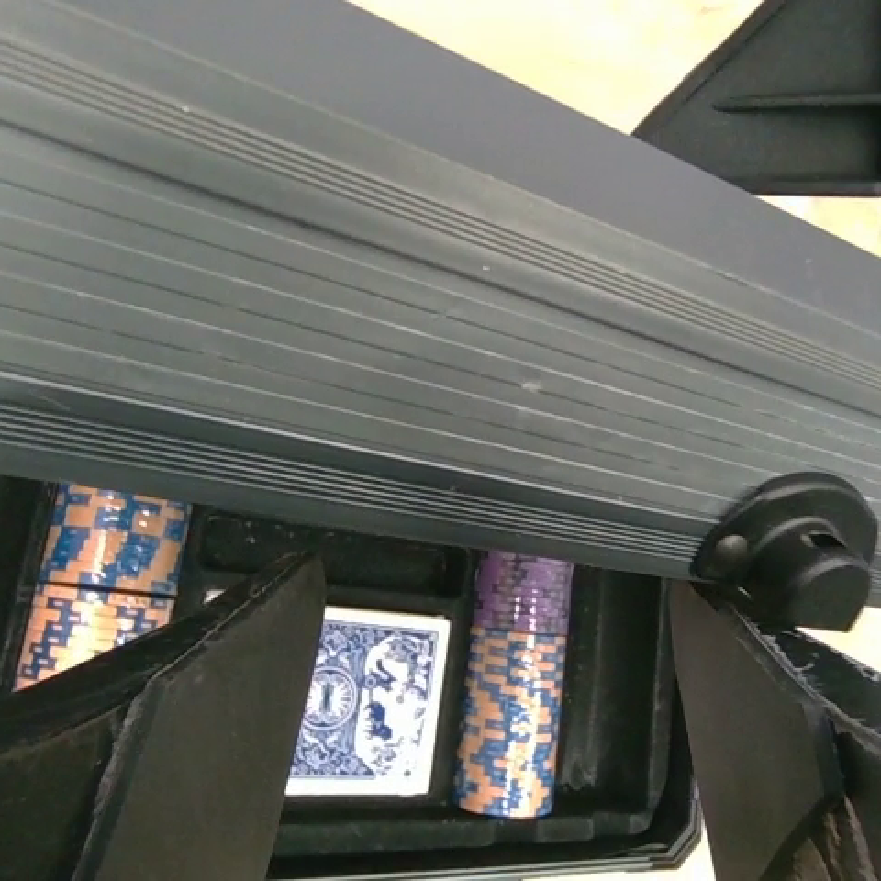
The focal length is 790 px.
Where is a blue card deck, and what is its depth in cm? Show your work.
Location: (377, 683)
Edge pixels: (357, 795), (381, 611)
Apparent span = √((381 − 357)² + (795 − 611)²) = 186 px
Actual span ≈ 6.5 cm
Distance from the camera = focal length × actual span / apparent span = 790 × 6.5 / 186 = 27.6 cm
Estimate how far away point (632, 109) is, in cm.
43.5
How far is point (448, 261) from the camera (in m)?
0.097
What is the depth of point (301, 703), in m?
0.134
